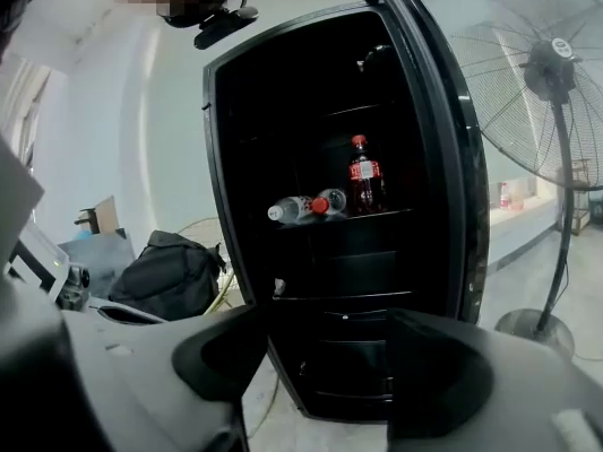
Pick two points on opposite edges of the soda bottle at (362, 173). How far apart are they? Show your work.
True span ≈ 6.2 cm
Edges: (351, 175), (381, 172)
Span in the image = sqrt((381 - 351)^2 + (175 - 172)^2) = 30 px
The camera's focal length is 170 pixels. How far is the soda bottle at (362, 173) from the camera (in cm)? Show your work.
Depth = focal length * true span / span in the image = 170 * 6.2 / 30 = 35.1 cm
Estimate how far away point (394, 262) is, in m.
0.507
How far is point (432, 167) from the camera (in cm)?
19.1
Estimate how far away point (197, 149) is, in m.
0.772
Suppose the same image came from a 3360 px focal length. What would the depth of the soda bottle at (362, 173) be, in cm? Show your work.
Depth = focal length * true span / span in the image = 3360 * 6.2 / 30 = 694.4 cm
